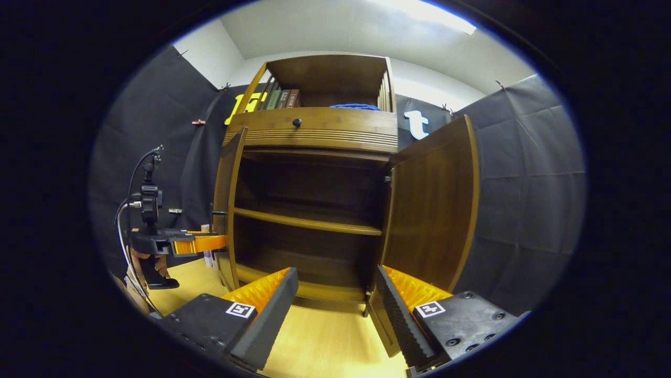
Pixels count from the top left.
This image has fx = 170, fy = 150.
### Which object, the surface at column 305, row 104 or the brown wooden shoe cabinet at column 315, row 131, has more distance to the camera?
The surface at column 305, row 104 is the farther one.

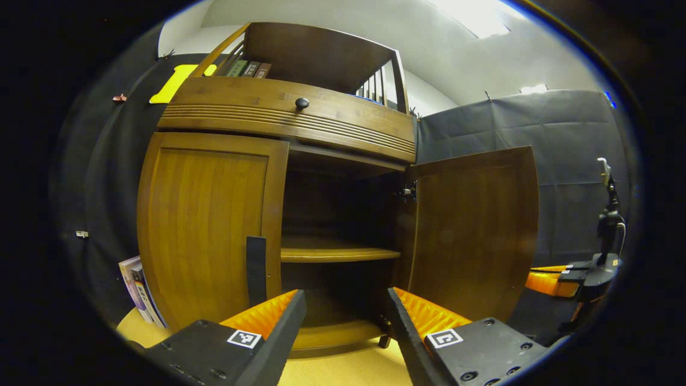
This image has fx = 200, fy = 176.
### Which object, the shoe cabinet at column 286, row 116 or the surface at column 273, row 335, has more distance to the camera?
The shoe cabinet at column 286, row 116 is the farther one.

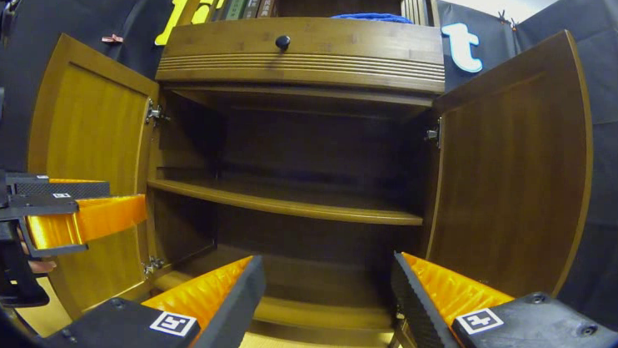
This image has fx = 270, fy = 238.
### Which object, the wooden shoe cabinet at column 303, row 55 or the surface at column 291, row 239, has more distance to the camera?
The surface at column 291, row 239 is the farther one.

